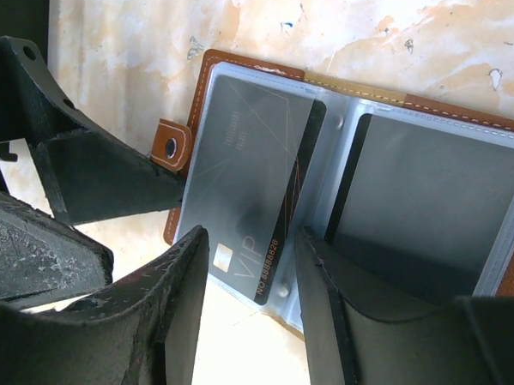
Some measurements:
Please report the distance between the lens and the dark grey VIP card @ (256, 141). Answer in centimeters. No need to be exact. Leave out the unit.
15
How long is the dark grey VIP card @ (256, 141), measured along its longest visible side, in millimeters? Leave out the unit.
86
